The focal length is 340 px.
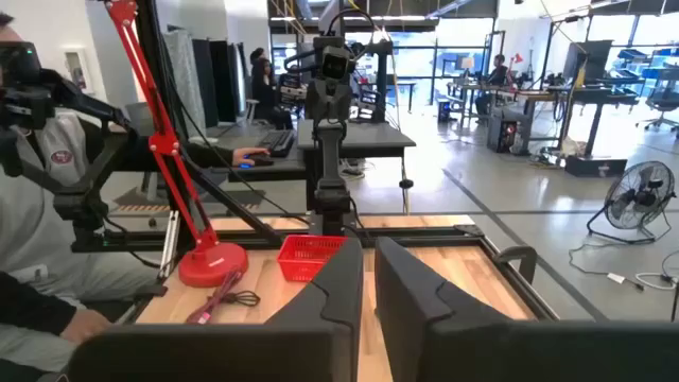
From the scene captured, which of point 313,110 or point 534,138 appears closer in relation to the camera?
point 313,110

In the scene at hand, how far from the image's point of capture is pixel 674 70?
14.624ft

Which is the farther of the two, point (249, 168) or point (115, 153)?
point (249, 168)

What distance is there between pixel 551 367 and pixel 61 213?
98.1cm

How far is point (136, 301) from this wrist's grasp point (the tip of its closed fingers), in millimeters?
705

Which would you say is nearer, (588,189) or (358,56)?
(358,56)

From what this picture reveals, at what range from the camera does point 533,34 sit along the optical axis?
196.11 inches

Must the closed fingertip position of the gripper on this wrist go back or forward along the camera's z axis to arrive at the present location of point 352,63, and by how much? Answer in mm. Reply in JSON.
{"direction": "forward", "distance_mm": 498}

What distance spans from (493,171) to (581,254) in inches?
75.18

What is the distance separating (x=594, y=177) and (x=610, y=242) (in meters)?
1.705

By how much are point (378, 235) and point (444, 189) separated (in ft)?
9.717

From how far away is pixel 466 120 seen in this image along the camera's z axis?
19.769 feet

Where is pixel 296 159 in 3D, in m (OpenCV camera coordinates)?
(-0.156, -0.130, 1.346)

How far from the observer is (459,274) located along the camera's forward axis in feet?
2.425

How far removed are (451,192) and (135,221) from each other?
2.986m

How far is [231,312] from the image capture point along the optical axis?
0.629m

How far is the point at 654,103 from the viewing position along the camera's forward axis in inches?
178.02

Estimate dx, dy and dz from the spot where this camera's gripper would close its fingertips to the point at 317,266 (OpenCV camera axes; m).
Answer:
(-0.048, 0.129, 0.579)

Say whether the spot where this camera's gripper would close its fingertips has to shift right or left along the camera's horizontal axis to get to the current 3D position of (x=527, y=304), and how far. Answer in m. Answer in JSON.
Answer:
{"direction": "right", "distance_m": 0.349}

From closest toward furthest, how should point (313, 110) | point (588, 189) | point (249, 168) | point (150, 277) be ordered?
point (313, 110) < point (150, 277) < point (249, 168) < point (588, 189)

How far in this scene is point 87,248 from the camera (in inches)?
32.23

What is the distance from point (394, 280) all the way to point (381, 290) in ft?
0.048

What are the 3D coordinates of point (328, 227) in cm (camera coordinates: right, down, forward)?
(-2.0, 8.5, 84.7)

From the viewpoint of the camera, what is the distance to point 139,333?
3.4 centimetres

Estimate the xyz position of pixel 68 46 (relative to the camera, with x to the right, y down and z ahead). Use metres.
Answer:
(-3.574, -1.959, 4.543)

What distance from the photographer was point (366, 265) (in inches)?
30.37

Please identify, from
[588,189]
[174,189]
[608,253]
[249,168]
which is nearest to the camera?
[174,189]
